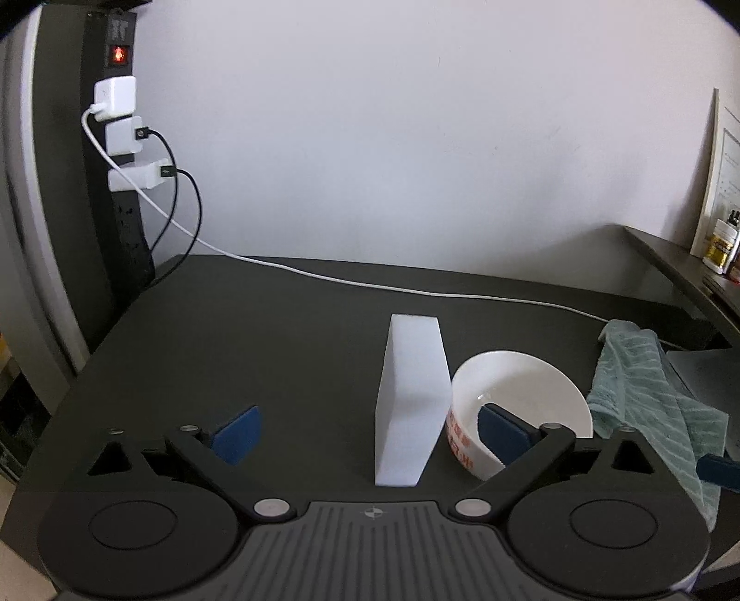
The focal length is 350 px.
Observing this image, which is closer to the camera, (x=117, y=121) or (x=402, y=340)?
(x=402, y=340)

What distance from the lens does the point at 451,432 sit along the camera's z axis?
21.8 cm

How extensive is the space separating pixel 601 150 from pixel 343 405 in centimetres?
49.0

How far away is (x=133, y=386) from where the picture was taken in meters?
0.255

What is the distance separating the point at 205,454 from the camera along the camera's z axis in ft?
0.244

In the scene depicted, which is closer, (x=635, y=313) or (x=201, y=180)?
(x=201, y=180)

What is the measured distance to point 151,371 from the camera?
0.897 feet

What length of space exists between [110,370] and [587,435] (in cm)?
42.2

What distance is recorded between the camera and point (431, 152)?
15.92 inches

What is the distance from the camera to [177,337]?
0.318 meters

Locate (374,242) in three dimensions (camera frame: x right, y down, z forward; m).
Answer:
(0.001, -0.105, 0.475)

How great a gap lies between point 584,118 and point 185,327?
58.0 cm

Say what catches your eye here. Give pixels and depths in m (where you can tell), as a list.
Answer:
- sponge (411,397): 0.165 m
- table (231,342): 0.322 m
- white cable (369,285)
- power strip (122,152): 0.282 m
- bowl (521,397): 0.265 m

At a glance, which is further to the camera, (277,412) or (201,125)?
(201,125)

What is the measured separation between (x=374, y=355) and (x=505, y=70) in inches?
15.44

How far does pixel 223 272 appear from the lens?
43.5 centimetres

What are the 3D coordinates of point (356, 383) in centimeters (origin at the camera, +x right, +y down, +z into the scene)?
(-1.5, 5.8, 29.8)

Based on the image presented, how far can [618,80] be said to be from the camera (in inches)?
12.20
